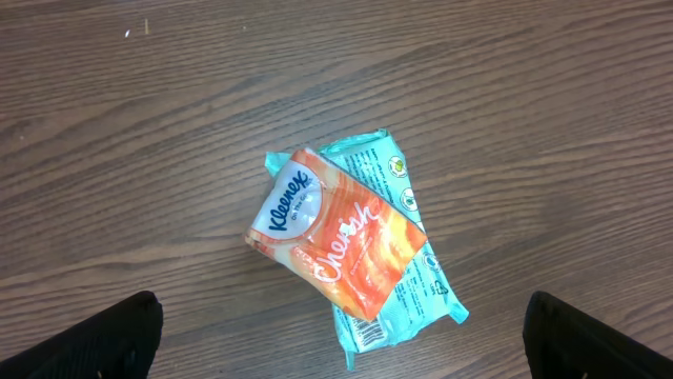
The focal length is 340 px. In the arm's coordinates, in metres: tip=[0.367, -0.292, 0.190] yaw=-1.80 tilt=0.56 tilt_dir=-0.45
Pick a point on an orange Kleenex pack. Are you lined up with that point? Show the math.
Orange Kleenex pack: at (328, 227)
Going straight down, the gripper lands at: (317, 276)
Error right in the image ≈ 0.004 m
Error up in the image ≈ 0.022 m
Image right, in the arm's axes = (cos(yaw), sin(yaw)) = (cos(-1.80), sin(-1.80)) = (-0.227, -0.974)
Image up, in the arm's axes = (-sin(yaw), cos(yaw)) = (0.974, -0.227)
Move = error right * image right + error up * image up = 0.004 * (-0.227, -0.974) + 0.022 * (0.974, -0.227) = (0.021, -0.009) m
New position = tip + move = (0.367, -0.292) + (0.021, -0.009) = (0.388, -0.301) m
Length of the move = sqrt(0.021^2 + (-0.009)^2) = 0.023 m
Lined up (within 0.02 m)? 0.023 >= 0.02, so no
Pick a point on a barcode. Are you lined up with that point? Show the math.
Barcode: at (370, 332)
Going straight down, the gripper lands at: (317, 276)
Error right in the image ≈ 0.032 m
Error up in the image ≈ -0.036 m
Image right, in the arm's axes = (cos(yaw), sin(yaw)) = (cos(-1.80), sin(-1.80)) = (-0.227, -0.974)
Image up, in the arm's axes = (-sin(yaw), cos(yaw)) = (0.974, -0.227)
Move = error right * image right + error up * image up = 0.032 * (-0.227, -0.974) + (-0.036) * (0.974, -0.227) = (-0.042, -0.023) m
New position = tip + move = (0.367, -0.292) + (-0.042, -0.023) = (0.325, -0.315) m
Length of the move = sqrt((-0.042)^2 + (-0.023)^2) = 0.048 m
Lined up (within 0.02 m)? 0.048 >= 0.02, so no
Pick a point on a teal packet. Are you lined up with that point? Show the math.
Teal packet: at (365, 154)
Going straight down, the gripper lands at: (317, 276)
Error right in the image ≈ 0.027 m
Error up in the image ≈ 0.061 m
Image right, in the arm's axes = (cos(yaw), sin(yaw)) = (cos(-1.80), sin(-1.80)) = (-0.227, -0.974)
Image up, in the arm's axes = (-sin(yaw), cos(yaw)) = (0.974, -0.227)
Move = error right * image right + error up * image up = 0.027 * (-0.227, -0.974) + 0.061 * (0.974, -0.227) = (0.053, -0.040) m
New position = tip + move = (0.367, -0.292) + (0.053, -0.040) = (0.420, -0.332) m
Length of the move = sqrt(0.053^2 + (-0.040)^2) = 0.066 m
Lined up (within 0.02 m)? 0.066 >= 0.02, so no
